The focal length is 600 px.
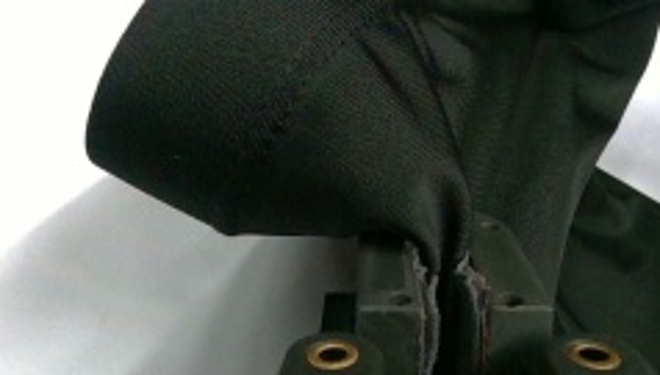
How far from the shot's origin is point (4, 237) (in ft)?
0.59

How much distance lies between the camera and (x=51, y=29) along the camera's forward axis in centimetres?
23.5

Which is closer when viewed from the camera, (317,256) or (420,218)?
(420,218)

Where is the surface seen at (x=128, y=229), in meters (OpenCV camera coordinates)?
(-0.061, 0.013, 0.189)

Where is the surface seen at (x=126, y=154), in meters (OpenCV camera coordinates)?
(-0.032, -0.005, 0.099)

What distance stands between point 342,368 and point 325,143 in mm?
37

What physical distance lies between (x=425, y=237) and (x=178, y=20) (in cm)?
5.0

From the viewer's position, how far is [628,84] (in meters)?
0.18

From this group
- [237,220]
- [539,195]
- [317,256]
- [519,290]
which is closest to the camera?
[519,290]

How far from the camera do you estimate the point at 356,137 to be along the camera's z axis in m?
0.10

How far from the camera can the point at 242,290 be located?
18.3cm

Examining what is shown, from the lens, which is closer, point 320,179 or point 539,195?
point 320,179

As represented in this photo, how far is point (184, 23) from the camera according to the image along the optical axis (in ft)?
0.30

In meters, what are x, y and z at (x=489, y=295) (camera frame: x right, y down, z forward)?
(0.022, 0.015, 0.080)

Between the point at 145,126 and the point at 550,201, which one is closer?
the point at 145,126

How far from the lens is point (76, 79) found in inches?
8.73

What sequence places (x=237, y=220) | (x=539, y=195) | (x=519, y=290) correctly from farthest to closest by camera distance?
(x=539, y=195) > (x=237, y=220) > (x=519, y=290)

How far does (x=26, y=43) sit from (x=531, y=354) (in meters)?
0.21

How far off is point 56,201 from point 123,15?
92mm

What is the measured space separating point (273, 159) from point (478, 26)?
77 millimetres

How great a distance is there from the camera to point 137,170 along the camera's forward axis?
0.10m

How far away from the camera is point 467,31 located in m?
0.14

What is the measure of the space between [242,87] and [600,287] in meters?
0.17
